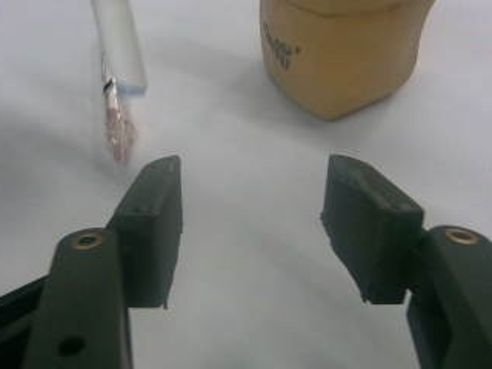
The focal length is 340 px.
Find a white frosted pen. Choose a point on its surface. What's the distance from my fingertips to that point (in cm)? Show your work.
Where the fingertips would meet: at (256, 203), depth ≈ 11.2 cm
White frosted pen: at (114, 17), depth ≈ 26.4 cm
Forward = object depth − fingertip depth = 26.4 − 11.2 = 15.2 cm
Right of the fingertips ≈ -10.1 cm
Down from the fingertips ≈ -13.9 cm
Total distance = √(forward² + right² + down²) = √(15.2² + (-10.1)² + (-13.9)²) = 22.9 cm
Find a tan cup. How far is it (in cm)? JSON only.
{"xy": [340, 43], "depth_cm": 13.5}
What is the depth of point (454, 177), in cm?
14.6
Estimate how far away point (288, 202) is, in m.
0.15
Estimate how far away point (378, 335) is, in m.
0.12
